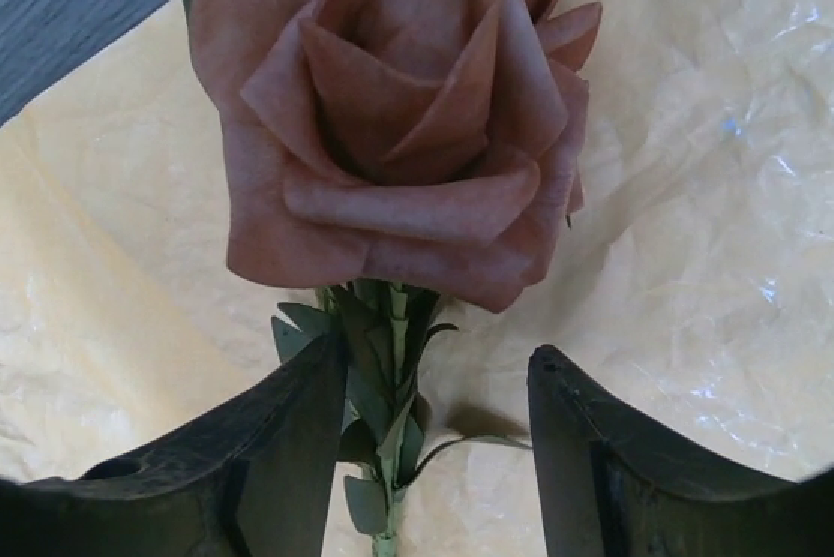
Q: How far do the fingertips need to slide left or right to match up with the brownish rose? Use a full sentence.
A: To line the gripper up with the brownish rose, it needs to move 0.5 cm left.
